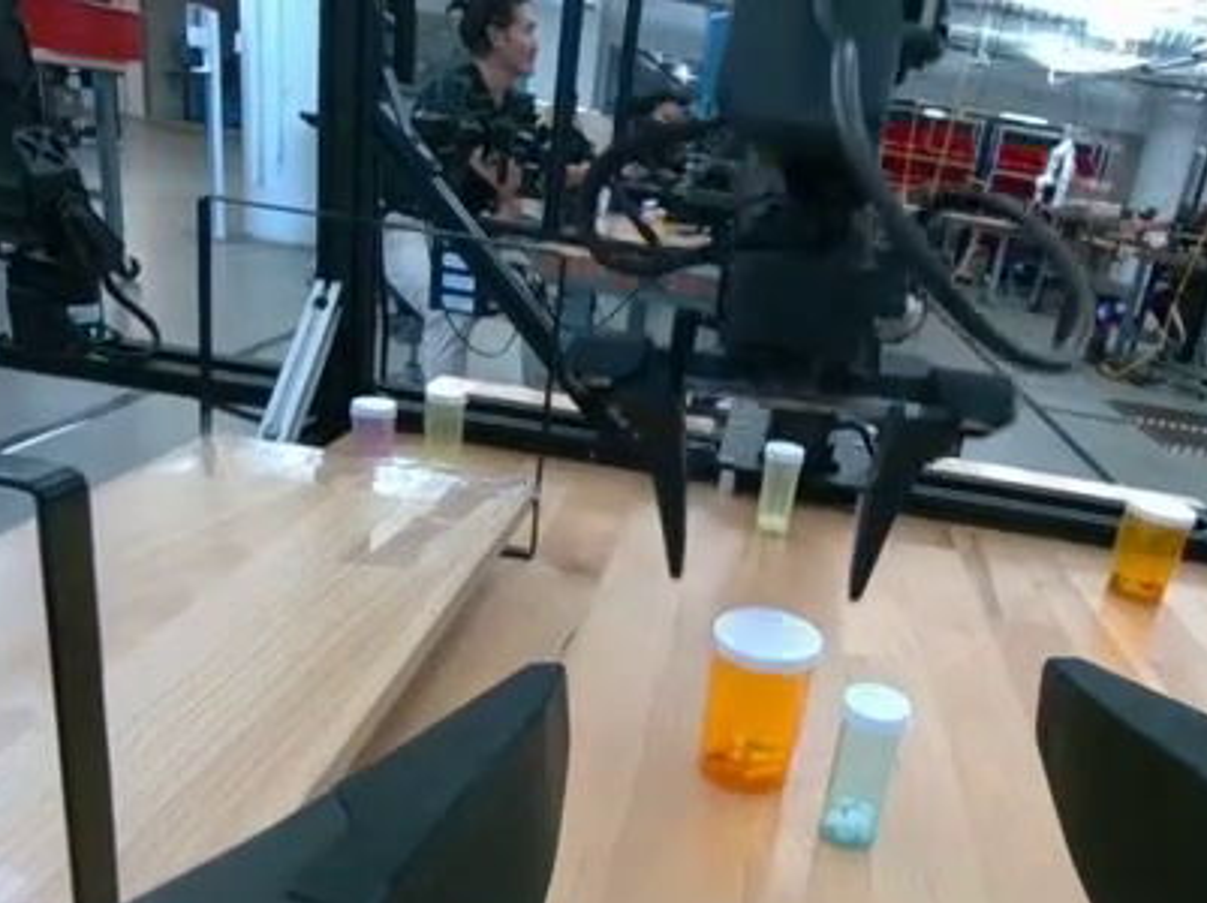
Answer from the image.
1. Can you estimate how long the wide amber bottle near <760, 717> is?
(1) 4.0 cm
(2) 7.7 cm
2
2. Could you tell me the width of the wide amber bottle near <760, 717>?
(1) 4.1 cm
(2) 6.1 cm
1
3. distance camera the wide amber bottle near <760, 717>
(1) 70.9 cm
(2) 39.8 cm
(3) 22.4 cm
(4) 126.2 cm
2
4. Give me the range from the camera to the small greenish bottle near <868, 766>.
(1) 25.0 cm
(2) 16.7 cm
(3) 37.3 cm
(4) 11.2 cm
3
